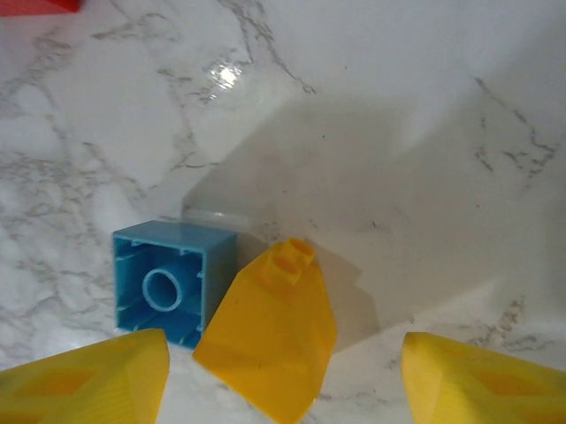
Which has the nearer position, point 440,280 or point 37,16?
point 440,280

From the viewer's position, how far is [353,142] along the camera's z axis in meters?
0.098

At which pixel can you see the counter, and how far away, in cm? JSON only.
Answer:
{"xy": [424, 132], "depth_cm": 9.2}

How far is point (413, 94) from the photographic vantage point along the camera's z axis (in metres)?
0.092

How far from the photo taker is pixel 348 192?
10.1cm

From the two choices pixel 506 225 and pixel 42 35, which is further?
pixel 42 35

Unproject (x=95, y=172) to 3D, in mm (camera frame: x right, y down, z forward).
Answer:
(-69, -16, 128)

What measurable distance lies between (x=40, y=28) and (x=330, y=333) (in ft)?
0.475

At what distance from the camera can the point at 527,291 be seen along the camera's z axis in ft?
0.300

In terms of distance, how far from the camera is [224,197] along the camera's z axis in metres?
0.113

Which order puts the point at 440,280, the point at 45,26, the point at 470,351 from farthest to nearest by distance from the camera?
1. the point at 45,26
2. the point at 440,280
3. the point at 470,351

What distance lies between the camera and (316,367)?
8.5cm

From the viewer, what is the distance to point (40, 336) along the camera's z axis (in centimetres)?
15.3

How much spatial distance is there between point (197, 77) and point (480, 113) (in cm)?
8.2

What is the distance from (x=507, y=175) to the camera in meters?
0.088

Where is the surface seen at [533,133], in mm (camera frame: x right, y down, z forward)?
(62, -20, 85)

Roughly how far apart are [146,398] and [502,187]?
103 millimetres

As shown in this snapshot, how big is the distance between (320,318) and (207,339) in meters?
0.031
